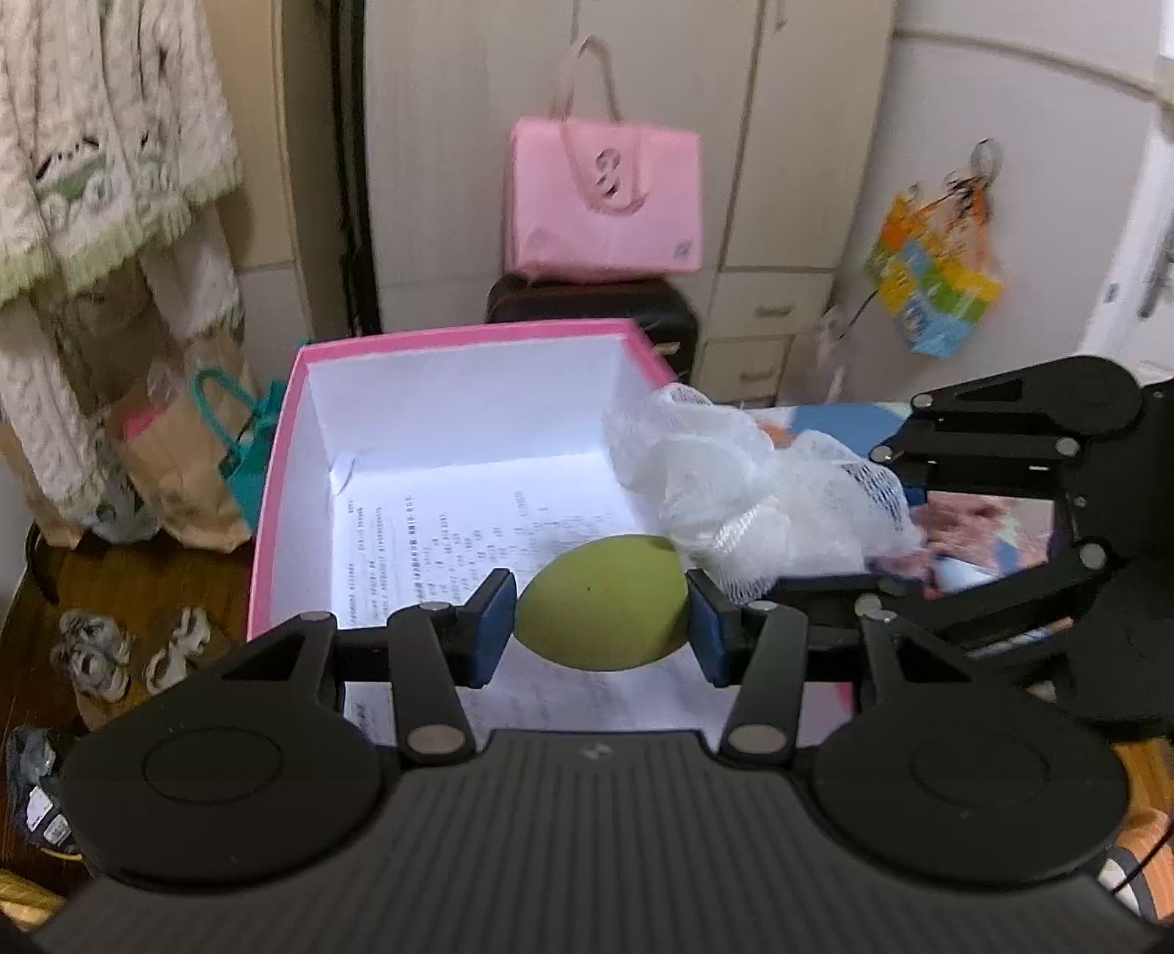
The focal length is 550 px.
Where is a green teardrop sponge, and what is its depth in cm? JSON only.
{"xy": [605, 607], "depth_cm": 14.4}
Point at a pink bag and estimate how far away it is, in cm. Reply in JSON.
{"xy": [601, 200], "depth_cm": 81.0}
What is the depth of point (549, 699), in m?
0.251
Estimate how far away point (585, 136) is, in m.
0.776
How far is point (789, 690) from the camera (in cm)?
7.1
